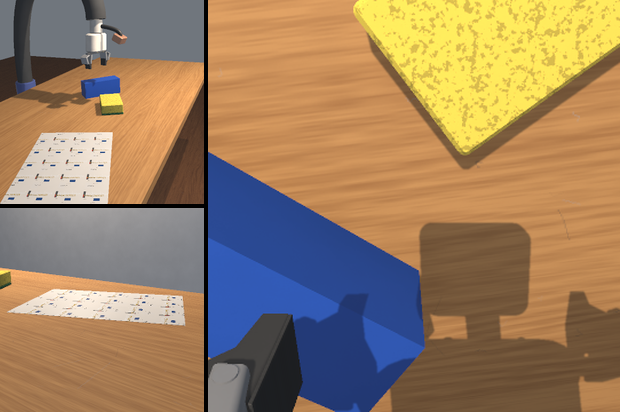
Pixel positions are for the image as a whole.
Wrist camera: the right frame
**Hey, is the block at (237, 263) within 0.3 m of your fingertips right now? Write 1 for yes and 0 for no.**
1

